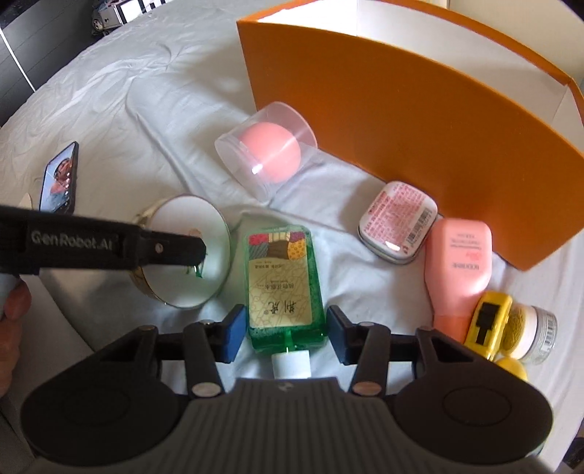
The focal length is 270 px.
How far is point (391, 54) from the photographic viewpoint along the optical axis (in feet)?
0.392

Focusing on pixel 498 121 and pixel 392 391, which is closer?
pixel 498 121

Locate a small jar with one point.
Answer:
(532, 333)

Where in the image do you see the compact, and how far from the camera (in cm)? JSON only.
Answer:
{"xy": [216, 243], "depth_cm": 18.1}

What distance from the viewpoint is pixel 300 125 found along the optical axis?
188mm

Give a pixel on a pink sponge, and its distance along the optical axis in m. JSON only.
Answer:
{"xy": [265, 150], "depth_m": 0.191}

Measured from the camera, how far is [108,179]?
0.865ft

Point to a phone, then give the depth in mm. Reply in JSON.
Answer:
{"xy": [61, 179], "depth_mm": 275}

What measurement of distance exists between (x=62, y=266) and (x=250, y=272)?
3.83 inches

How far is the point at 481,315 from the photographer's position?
12.9cm

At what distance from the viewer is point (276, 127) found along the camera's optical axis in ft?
0.633

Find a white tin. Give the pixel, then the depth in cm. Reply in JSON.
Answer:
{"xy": [398, 222], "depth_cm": 18.1}

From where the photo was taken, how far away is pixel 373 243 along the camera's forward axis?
0.182 metres

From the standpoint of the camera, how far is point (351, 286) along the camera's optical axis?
0.609 ft

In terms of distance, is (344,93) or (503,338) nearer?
(503,338)

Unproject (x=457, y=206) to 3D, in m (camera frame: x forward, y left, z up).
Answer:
(0.174, -0.126, 0.029)

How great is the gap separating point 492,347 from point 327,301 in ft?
0.376

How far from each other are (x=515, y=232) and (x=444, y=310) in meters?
0.082

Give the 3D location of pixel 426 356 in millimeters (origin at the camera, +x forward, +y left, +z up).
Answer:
(67, -40, -32)

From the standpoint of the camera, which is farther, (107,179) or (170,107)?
(170,107)

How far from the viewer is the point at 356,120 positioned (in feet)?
0.593

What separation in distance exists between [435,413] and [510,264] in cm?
19.6

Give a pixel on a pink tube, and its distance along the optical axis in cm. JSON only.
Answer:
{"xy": [458, 270], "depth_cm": 14.2}
